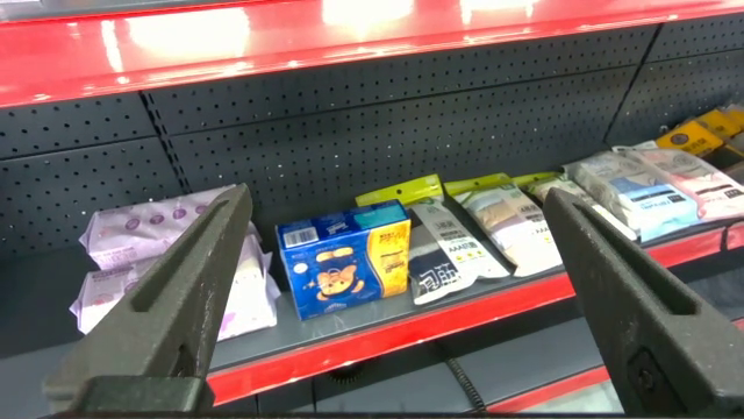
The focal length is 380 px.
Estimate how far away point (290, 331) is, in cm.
52.0
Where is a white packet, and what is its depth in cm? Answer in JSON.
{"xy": [505, 211], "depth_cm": 64.6}
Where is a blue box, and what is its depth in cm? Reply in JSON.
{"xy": [342, 248], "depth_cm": 45.7}
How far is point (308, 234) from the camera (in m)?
0.452
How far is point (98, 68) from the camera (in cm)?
20.8
